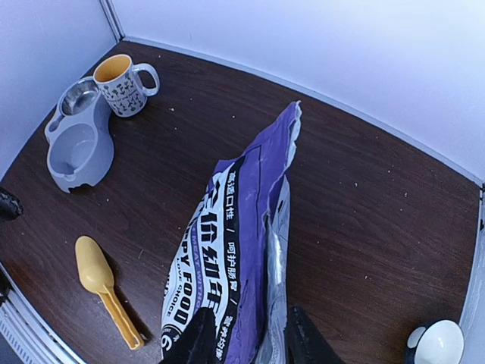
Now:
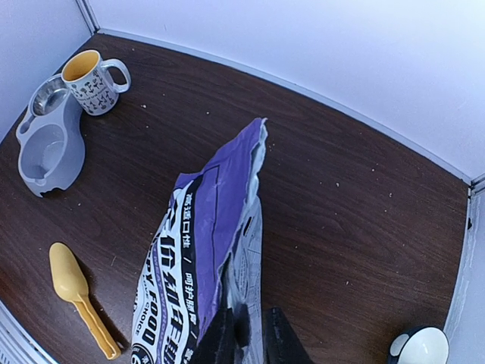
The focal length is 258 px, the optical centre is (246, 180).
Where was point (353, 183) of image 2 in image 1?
[370, 184]
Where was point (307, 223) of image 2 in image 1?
[328, 220]
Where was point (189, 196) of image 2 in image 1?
[233, 174]
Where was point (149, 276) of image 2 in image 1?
[185, 257]
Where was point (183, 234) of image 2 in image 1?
[226, 208]
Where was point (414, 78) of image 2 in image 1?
[426, 84]
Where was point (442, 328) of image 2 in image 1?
[457, 323]
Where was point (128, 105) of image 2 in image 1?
[156, 108]
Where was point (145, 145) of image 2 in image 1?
[173, 145]
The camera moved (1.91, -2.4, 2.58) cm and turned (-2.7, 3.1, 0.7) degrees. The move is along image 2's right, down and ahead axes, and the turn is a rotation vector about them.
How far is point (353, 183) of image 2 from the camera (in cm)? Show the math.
Same point in image 1: (370, 184)
Lens distortion: too large to triangulate
Depth ≈ 44.4 cm
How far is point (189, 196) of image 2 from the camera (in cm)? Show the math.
Same point in image 1: (233, 174)
Lens distortion: small
Without the rotation = (233, 174) rotated by (2.7, -3.1, -0.7) degrees = (219, 162)
Parallax in y = 162 - 196 = -34 px
Pixels from centre = 162 - 180 = -18 px
Depth = (focal length * move down - pixels from centre * move ahead) / parallax = (258 * (-2.4) - (-18) * 2.58) / (-34) = (-619.2 - (-46.44)) / (-34) = -572.76 / (-34) = 16.8 cm
